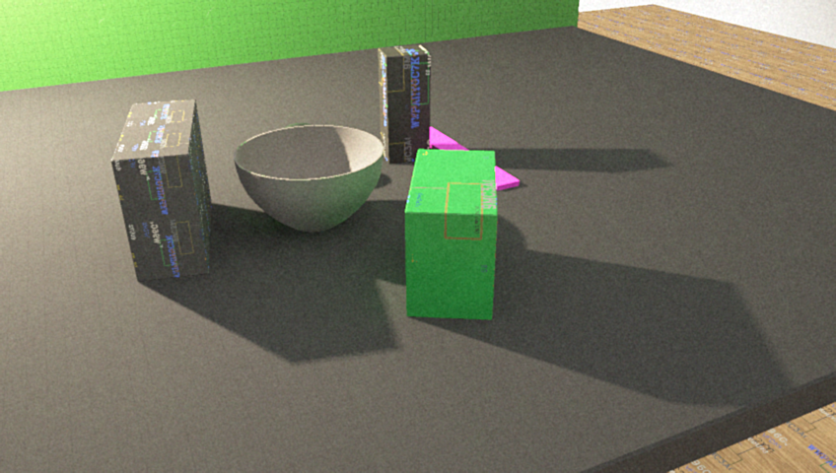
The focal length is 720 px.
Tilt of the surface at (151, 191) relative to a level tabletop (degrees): 90
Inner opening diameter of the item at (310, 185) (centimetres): 12.8
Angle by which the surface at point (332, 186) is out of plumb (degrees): 6
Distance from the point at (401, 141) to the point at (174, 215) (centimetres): 29.3
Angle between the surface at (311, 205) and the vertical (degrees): 21
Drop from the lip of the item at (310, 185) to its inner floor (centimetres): 6.3
